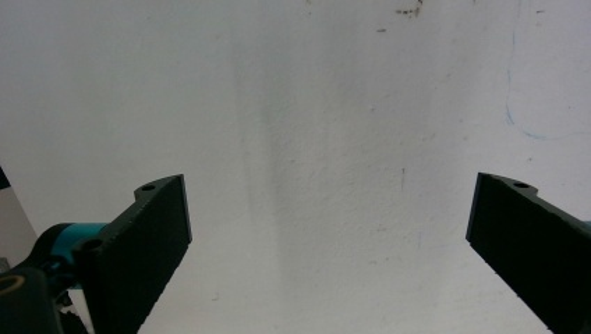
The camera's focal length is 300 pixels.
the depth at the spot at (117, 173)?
180 millimetres
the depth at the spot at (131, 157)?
177 millimetres
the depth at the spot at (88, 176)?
179 millimetres
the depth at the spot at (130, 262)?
65 millimetres
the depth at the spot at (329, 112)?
175 millimetres
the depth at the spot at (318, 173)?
189 millimetres
